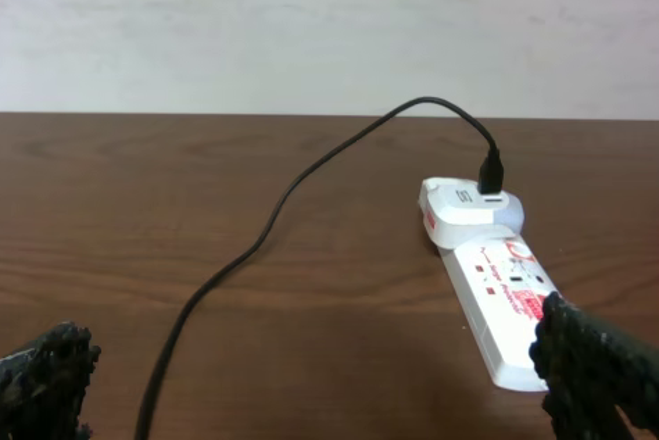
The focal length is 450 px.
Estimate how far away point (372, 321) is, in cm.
31.2
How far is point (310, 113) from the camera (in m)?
0.615
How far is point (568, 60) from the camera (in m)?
0.574
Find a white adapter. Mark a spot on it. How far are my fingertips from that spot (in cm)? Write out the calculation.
Where the fingertips would meet: at (295, 353), depth ≈ 9.5 cm
White adapter: at (502, 285), depth ≈ 30.6 cm
Forward = object depth − fingertip depth = 30.6 − 9.5 = 21.1 cm
Right of the fingertips ≈ 14.1 cm
Down from the fingertips ≈ 3.2 cm
Straight-line distance = √(forward² + right² + down²) = √(21.1² + 14.1² + 3.2²) = 25.6 cm
